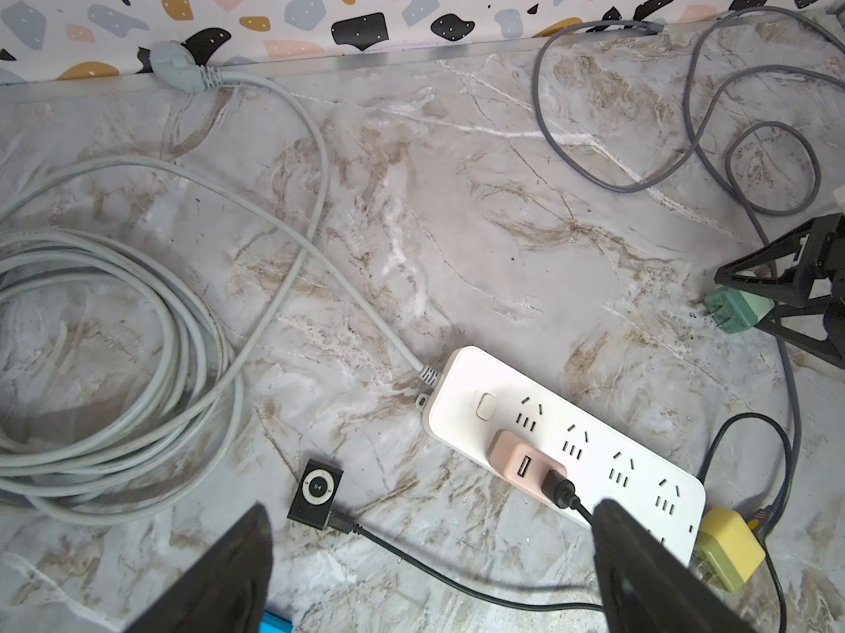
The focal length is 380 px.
Operator: When the white power strip is dragged toward the photo's centre, which side of it leads, right or left?
Robot: Left.
Operator: If you cut the picture in two and binned the half with the white power strip, which half, left or right, did you bin?
Robot: Right.
